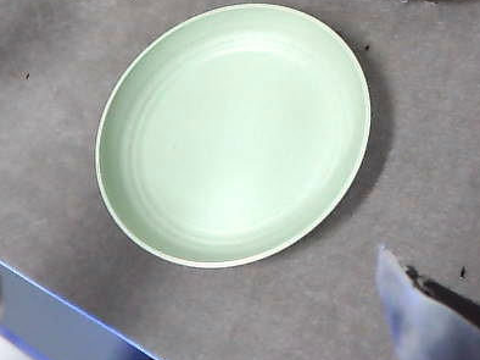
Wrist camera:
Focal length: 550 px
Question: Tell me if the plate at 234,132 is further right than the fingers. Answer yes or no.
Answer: Yes

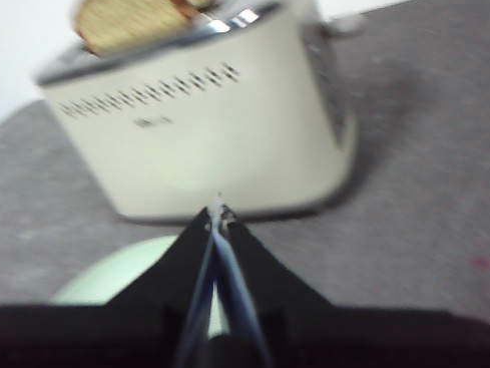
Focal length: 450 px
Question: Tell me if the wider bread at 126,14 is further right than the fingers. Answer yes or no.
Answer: No

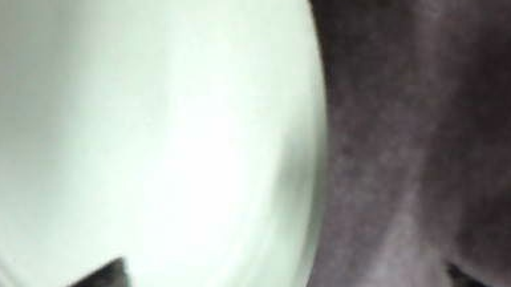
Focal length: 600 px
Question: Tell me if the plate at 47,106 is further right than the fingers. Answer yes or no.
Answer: No

